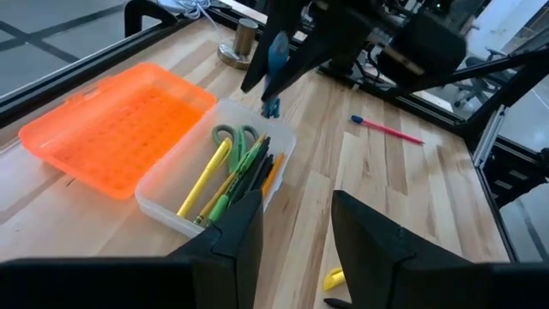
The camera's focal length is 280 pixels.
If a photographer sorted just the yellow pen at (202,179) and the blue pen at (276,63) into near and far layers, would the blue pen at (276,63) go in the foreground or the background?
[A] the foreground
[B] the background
A
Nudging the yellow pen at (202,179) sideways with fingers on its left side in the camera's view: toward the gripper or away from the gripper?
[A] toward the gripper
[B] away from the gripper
A
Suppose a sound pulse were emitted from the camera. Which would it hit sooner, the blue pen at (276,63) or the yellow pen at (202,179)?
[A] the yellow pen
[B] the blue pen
B
